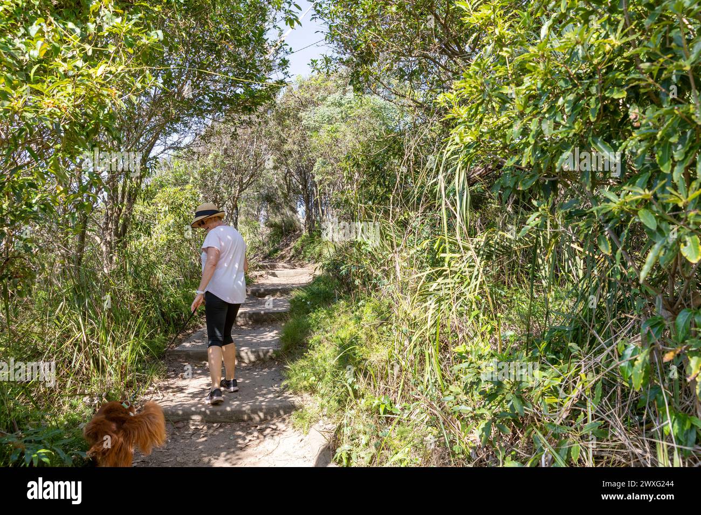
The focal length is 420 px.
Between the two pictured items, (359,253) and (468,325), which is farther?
(359,253)

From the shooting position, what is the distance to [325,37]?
21.6 ft

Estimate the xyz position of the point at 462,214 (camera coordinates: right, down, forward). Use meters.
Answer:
(0.89, -0.34, 3.32)

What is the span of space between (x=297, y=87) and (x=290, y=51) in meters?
11.1

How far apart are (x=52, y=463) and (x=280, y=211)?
891 inches

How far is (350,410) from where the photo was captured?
349cm

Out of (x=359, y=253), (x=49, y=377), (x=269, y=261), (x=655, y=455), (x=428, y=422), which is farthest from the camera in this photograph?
(x=269, y=261)

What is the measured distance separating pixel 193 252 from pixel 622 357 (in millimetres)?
7728

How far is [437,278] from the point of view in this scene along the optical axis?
147 inches

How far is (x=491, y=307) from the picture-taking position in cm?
309

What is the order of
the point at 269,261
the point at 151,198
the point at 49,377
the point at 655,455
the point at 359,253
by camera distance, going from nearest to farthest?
the point at 655,455 → the point at 49,377 → the point at 359,253 → the point at 151,198 → the point at 269,261

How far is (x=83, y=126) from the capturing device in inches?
101

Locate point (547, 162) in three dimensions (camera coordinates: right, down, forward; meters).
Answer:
(1.00, -0.48, 2.13)

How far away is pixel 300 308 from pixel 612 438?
518 cm

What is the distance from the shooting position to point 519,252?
355 centimetres

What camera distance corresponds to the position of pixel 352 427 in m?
3.31

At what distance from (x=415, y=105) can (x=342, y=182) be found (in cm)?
229

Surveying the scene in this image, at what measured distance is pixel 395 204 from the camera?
530cm

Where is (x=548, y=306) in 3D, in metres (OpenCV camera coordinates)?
(1.34, 0.33, 2.85)

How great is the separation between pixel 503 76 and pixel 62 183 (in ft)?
10.4

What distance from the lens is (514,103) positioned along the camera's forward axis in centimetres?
226

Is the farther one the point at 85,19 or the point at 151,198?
the point at 151,198

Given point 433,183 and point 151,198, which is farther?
point 151,198
